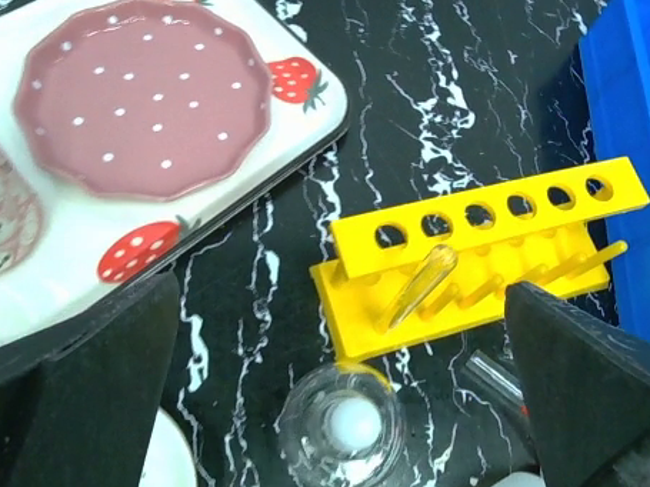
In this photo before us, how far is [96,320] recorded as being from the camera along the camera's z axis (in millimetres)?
109

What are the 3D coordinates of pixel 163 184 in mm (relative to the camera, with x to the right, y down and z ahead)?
(-122, -45, 428)

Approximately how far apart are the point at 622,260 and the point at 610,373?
406 mm

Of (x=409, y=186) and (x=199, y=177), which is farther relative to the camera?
(x=409, y=186)

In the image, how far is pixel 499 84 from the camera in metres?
0.52

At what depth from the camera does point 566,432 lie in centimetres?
10.9

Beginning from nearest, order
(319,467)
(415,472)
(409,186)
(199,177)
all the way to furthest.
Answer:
(319,467) → (415,472) → (199,177) → (409,186)

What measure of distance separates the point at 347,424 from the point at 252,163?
0.23 m

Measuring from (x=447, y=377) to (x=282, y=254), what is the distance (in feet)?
0.51

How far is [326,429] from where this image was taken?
314 millimetres

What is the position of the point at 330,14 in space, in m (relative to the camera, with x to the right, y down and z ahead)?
(0.006, -0.222, 0.531)

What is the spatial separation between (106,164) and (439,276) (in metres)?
0.28

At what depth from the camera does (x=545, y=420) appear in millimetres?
120

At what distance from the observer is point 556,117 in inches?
20.34

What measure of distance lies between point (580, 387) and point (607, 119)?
1.507 ft

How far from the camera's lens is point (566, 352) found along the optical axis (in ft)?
0.36

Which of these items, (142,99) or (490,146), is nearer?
(142,99)

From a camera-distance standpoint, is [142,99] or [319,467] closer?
[319,467]

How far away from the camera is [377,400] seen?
342 millimetres

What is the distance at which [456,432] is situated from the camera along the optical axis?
0.40m

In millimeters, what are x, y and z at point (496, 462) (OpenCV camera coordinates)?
(121, 154, 393)

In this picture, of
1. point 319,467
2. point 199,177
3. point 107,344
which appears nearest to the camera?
point 107,344
